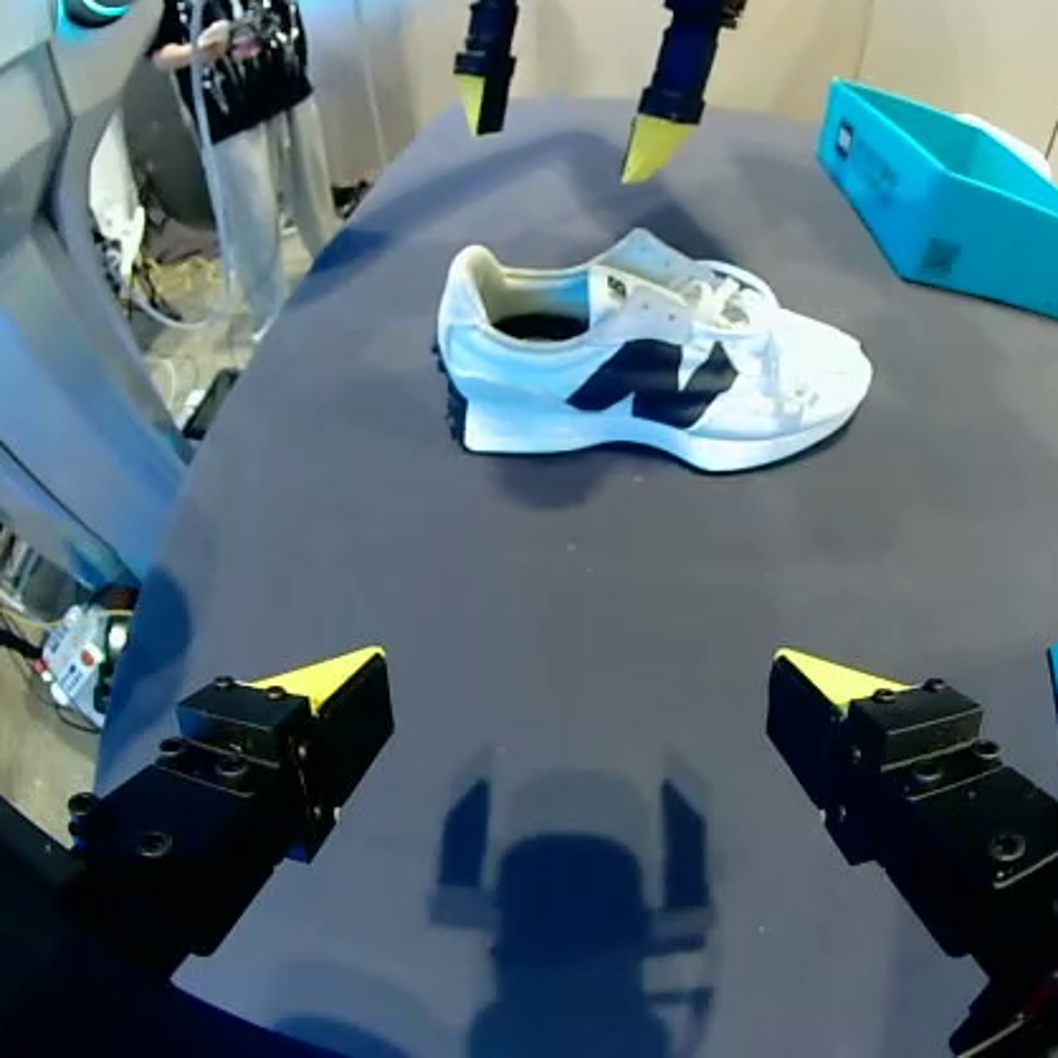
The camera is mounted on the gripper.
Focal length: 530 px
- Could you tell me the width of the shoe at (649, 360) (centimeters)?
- Around 13.2 cm across.
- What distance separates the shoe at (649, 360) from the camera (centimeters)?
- Somewhere near 29.2 cm.
